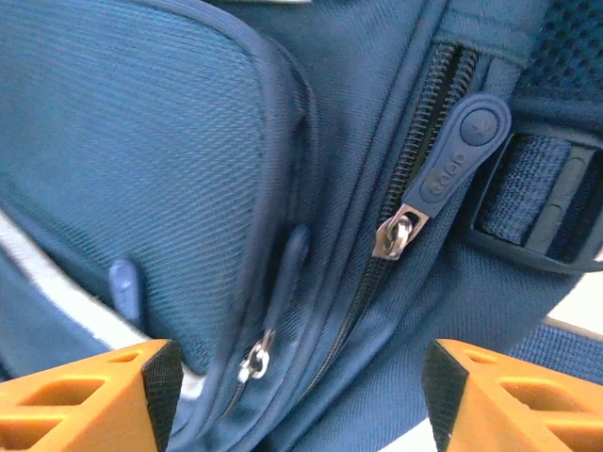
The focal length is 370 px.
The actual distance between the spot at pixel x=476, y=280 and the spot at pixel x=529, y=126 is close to 4.1 centimetres.
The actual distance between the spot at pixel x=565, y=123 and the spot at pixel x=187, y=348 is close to 12.0 centimetres.
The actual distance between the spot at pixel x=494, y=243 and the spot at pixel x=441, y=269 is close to 1.7 centimetres.
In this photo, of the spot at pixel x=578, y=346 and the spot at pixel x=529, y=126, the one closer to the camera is the spot at pixel x=529, y=126.
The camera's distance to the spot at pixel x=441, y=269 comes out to 10.6 centimetres.
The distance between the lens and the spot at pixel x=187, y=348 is 11.6 centimetres.
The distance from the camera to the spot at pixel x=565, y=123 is 8.4 centimetres.
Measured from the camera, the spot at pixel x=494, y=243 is 9.4 centimetres away.
